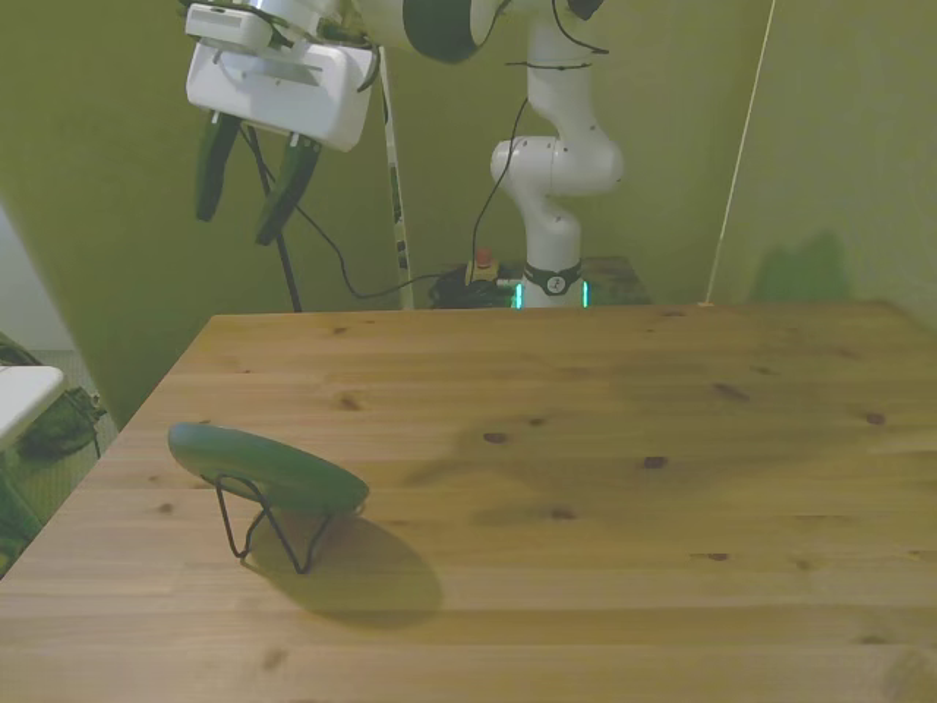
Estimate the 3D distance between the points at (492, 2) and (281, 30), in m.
0.197
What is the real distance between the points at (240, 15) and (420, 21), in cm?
15.6
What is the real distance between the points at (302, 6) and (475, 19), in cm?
15.4
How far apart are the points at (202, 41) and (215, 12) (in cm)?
3.1
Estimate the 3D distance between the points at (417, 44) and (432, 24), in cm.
3.8
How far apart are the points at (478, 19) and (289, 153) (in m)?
0.215
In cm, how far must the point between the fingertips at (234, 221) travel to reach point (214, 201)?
4.1
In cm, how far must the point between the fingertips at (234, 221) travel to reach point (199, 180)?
5.5
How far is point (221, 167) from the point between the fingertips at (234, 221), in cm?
5.8
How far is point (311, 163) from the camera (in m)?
0.499
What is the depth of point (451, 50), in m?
0.540
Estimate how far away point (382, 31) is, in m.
0.555
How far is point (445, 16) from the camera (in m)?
0.510
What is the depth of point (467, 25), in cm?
52.0
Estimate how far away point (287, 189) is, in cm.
49.5
